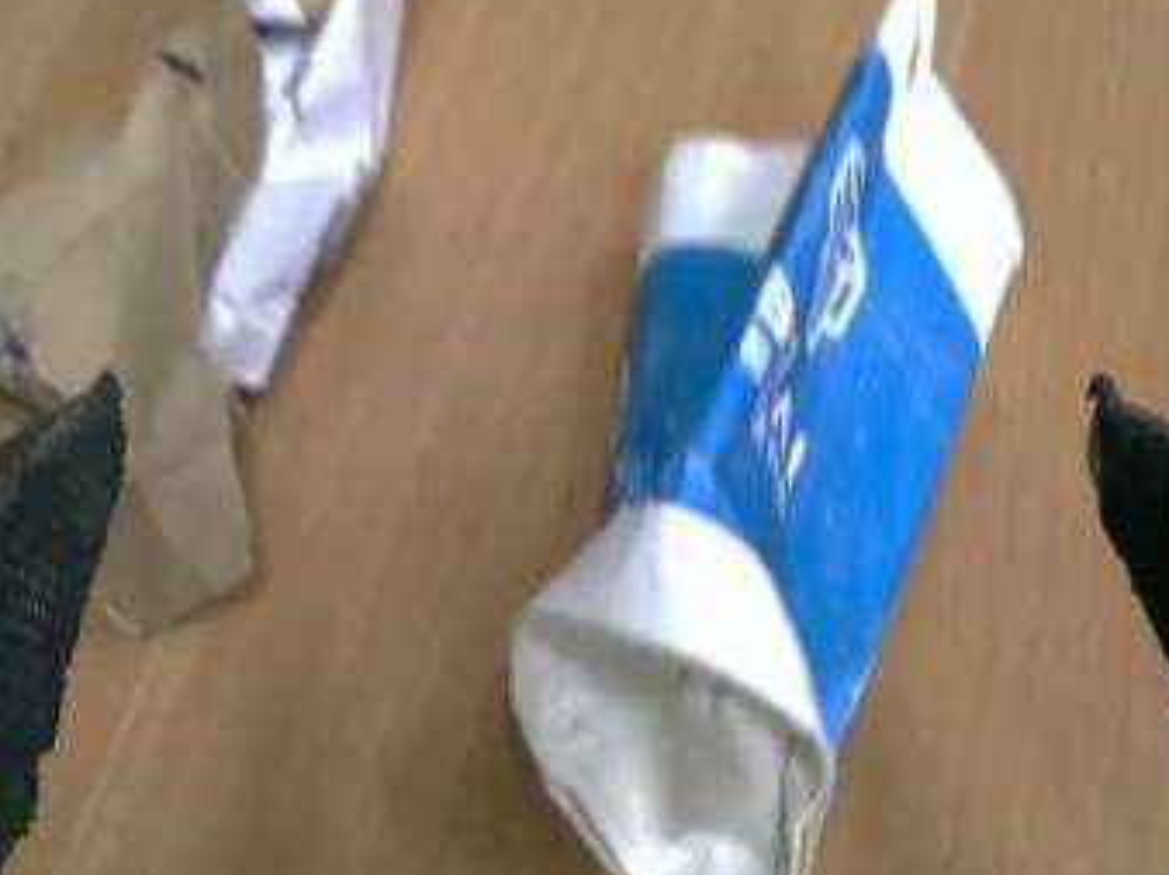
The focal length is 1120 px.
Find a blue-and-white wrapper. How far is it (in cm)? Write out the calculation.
Pixel: (821, 285)
Opposite edges: (625, 376), (936, 483)
Size in pixels = √((936 - 625)² + (483 - 376)²) = 329 px
Actual size ≈ 6.3 cm
Depth = focal length · actual size / size in pixels = 1120 · 6.3 / 329 = 21.4 cm
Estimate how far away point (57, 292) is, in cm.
26.5
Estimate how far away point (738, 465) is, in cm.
17.9
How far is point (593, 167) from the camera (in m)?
0.296
